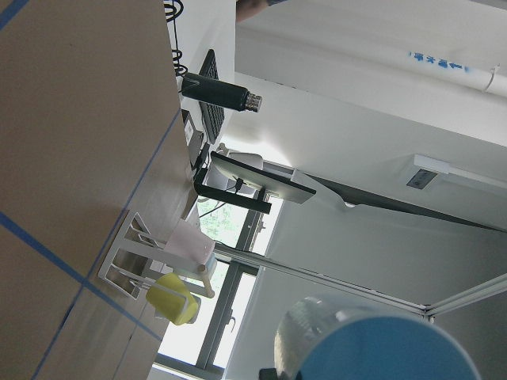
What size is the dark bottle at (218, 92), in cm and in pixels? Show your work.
Real size ≈ 22.7 cm
Opposite edges: (182, 83), (260, 104)
Size in the image = sqrt((260 - 182)^2 + (104 - 83)^2) = 81 px
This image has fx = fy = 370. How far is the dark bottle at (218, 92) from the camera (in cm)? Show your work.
Distance from the camera = focal length * real size / size in the image = 370 * 22.7 / 81 = 103.7 cm
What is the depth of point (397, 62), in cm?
233.9
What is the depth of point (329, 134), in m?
2.609
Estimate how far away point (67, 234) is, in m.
0.505
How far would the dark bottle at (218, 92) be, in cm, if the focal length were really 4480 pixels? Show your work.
Distance from the camera = focal length * real size / size in the image = 4480 * 22.7 / 81 = 1255.5 cm
